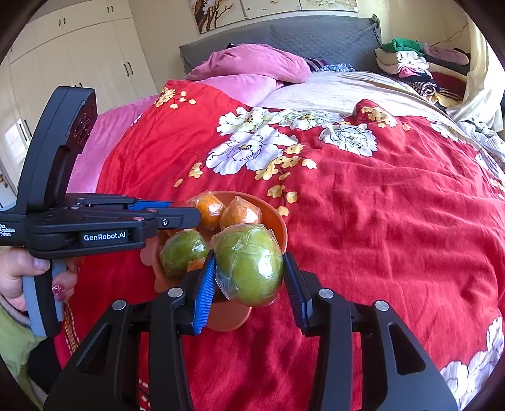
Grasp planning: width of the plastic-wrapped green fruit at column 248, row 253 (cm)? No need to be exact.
4 centimeters
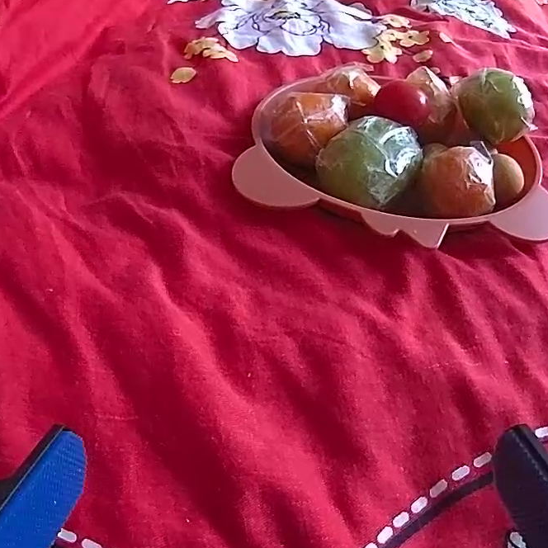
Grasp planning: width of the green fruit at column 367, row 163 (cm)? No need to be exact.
4 centimeters
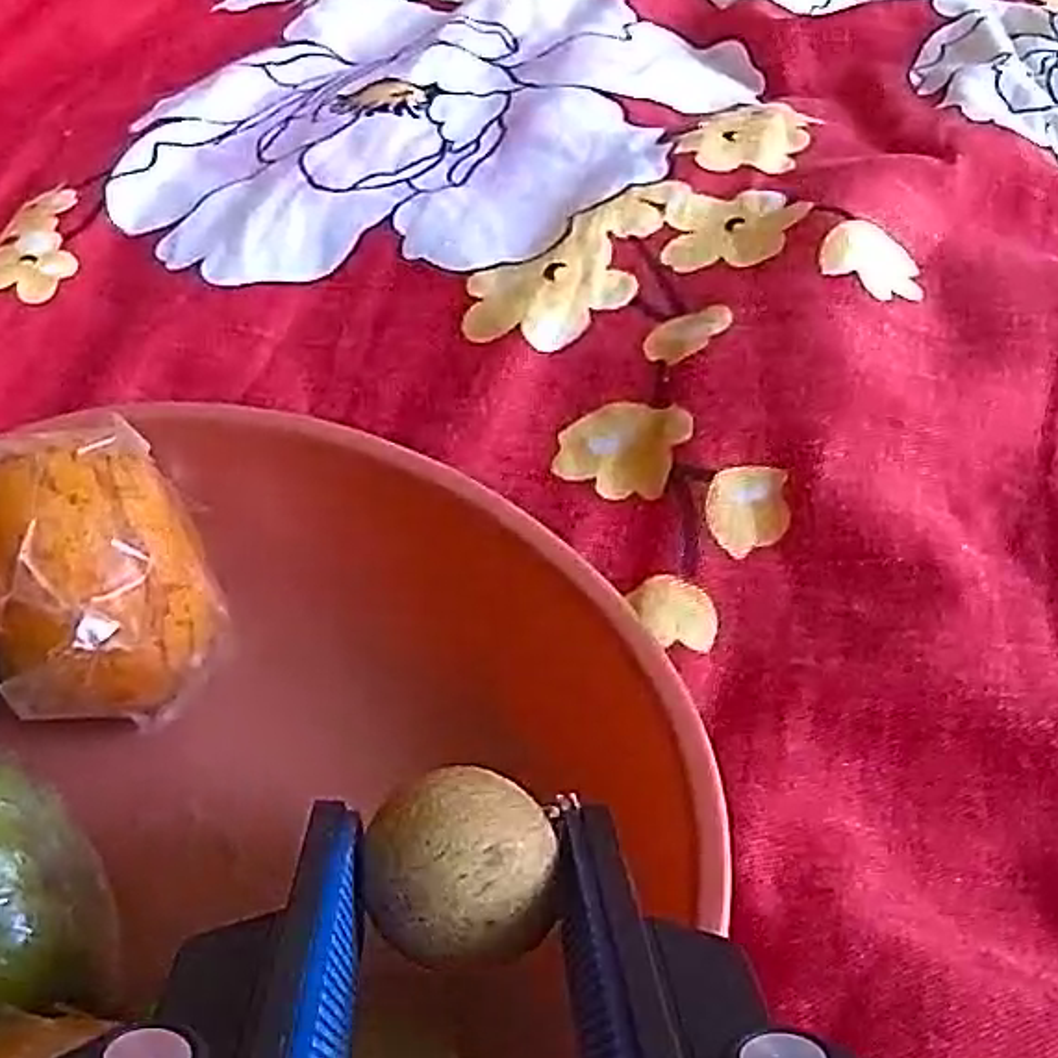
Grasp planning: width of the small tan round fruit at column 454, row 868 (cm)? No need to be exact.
2 centimeters
